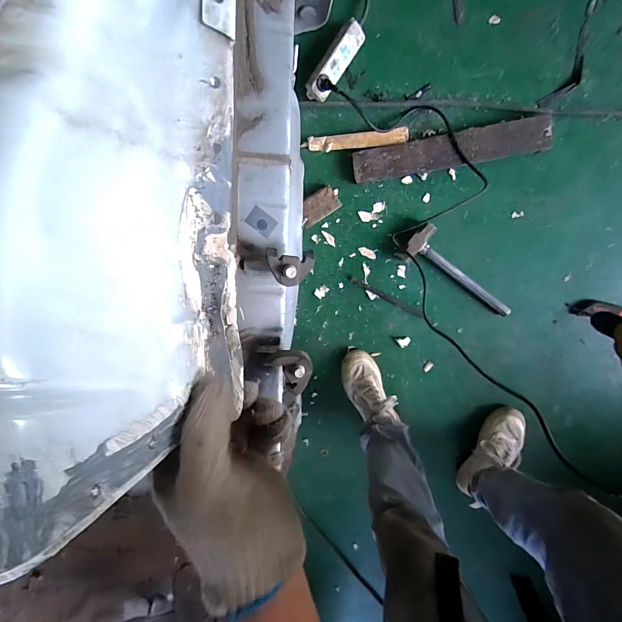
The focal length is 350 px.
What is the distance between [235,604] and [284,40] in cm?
51.9

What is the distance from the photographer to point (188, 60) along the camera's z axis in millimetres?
203

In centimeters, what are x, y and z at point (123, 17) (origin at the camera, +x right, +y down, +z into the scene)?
(-8.9, -13.9, 16.4)

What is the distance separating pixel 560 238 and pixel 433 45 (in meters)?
0.57

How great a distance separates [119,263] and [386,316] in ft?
2.70

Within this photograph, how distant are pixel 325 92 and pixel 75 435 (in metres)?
0.91

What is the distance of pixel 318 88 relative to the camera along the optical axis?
81.8 cm

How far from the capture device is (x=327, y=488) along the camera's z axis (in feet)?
3.44

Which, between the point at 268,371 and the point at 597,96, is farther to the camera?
the point at 597,96

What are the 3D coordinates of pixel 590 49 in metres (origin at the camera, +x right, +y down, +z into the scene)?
(0.664, -0.622, 0.820)

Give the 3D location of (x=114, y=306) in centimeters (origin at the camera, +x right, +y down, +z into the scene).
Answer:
(-9.2, -0.2, 16.1)

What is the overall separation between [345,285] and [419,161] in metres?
0.35

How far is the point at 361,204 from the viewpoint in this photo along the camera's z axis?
89.7 cm

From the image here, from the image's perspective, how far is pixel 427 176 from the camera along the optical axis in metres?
0.87

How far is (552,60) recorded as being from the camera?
83.0cm

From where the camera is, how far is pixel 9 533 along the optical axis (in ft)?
0.41

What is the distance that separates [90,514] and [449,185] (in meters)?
0.94

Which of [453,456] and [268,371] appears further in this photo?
[453,456]

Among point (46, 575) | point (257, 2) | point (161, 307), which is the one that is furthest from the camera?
point (46, 575)

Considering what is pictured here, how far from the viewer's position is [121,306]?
16.5 cm

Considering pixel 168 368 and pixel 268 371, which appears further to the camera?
pixel 268 371

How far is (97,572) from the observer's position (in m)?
0.47

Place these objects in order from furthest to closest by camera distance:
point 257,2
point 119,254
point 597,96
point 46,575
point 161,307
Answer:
point 597,96
point 46,575
point 257,2
point 161,307
point 119,254
